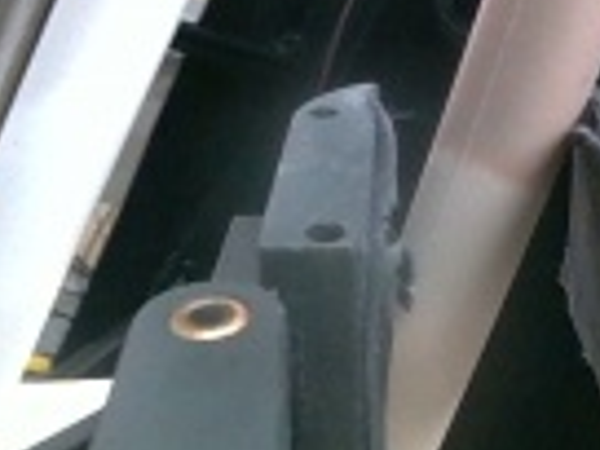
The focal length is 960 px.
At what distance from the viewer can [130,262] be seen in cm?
148.1

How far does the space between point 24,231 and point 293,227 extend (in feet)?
0.222

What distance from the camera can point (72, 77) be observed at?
13.2 cm

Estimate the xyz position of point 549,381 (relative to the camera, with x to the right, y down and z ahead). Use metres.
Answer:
(0.332, 0.205, 1.272)

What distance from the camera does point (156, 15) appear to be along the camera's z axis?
132 millimetres

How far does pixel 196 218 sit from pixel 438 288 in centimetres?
140.4

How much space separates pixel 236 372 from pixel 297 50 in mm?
1382

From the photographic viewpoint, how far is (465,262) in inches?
3.98

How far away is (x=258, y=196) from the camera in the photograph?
1.524 m

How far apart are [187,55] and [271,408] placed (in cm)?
129.1

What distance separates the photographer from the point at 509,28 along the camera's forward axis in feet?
0.302

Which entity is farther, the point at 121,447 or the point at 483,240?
the point at 483,240

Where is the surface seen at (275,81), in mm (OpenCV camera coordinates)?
(-35, -217, 1429)

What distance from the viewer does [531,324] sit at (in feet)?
4.215

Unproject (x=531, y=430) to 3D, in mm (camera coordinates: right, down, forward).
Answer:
(311, 271, 1292)

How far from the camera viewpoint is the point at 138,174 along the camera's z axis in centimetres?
140.3

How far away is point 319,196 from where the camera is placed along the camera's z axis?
0.285 feet

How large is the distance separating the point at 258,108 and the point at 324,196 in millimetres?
1365
